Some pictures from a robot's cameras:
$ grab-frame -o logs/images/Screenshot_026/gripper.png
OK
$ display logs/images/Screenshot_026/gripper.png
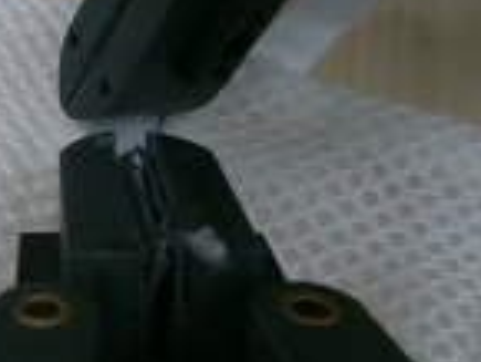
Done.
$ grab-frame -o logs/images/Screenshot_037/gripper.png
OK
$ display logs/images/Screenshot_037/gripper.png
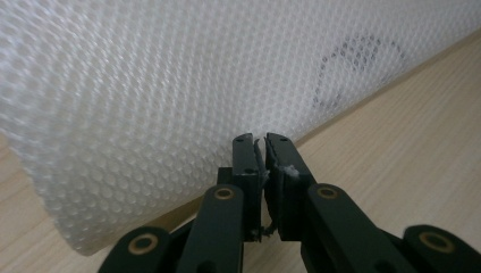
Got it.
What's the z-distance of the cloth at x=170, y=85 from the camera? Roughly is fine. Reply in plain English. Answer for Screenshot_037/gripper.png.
The depth is 4 inches.
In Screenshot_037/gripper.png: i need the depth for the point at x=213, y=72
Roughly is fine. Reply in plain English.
4 inches, roughly.
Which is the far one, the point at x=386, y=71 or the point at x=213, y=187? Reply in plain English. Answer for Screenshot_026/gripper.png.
The point at x=386, y=71 lies farther out.
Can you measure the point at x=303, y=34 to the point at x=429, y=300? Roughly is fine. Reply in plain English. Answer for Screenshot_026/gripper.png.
I'd say 2 inches.
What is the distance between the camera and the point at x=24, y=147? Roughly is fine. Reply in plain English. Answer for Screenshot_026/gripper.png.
Approximately 5 inches.
